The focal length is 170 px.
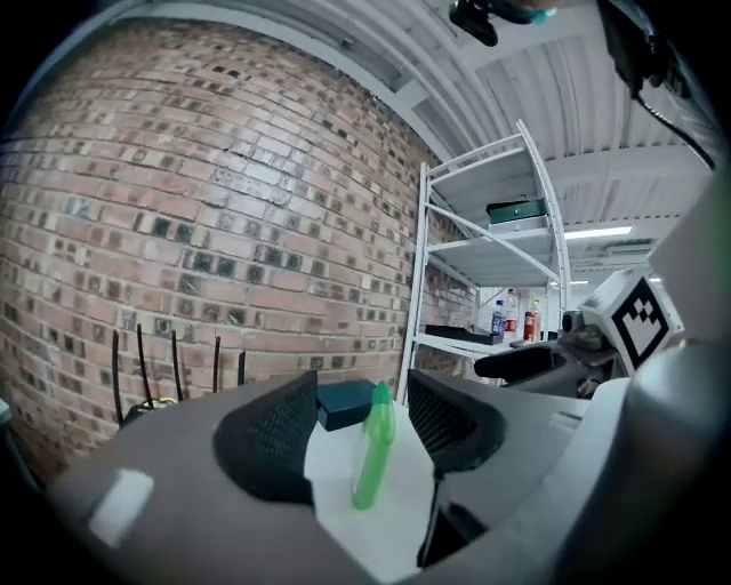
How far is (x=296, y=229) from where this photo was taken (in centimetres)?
49.8

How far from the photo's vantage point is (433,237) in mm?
1018

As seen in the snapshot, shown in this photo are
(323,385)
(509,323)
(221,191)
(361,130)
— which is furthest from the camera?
(509,323)

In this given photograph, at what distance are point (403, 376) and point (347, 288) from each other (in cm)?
48.8

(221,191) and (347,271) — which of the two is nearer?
(221,191)

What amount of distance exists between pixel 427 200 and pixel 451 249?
0.320 meters

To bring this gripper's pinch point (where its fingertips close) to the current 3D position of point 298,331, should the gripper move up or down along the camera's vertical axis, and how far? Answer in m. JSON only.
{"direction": "down", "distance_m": 0.076}

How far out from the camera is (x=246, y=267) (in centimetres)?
40.9

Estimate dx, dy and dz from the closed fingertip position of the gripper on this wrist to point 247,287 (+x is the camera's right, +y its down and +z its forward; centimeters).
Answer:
(-32.9, -5.9, 30.2)

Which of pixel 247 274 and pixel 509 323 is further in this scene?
pixel 509 323

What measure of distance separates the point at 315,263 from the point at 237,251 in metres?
0.234

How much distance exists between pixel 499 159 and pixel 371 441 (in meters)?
1.104

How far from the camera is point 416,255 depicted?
0.819 metres

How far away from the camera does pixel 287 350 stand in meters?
0.475

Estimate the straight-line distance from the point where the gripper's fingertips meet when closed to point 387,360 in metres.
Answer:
0.688

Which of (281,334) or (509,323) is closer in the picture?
(281,334)

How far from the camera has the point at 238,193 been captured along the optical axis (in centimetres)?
38.3

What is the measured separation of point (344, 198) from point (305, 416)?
675 millimetres

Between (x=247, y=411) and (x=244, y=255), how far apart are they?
484 mm

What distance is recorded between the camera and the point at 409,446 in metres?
0.365

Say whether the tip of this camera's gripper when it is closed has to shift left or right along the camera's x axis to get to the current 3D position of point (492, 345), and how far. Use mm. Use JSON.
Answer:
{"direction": "right", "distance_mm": 457}

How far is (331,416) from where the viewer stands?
0.389 meters

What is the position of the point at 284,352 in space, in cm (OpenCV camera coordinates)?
(-24.3, 18.8, 47.0)

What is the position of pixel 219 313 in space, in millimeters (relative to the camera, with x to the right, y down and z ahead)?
(-378, 62, 365)

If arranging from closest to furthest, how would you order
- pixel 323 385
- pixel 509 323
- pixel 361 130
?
pixel 323 385 → pixel 361 130 → pixel 509 323

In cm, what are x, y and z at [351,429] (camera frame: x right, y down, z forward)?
(-4.4, 39.9, 41.3)

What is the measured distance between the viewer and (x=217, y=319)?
36.1cm
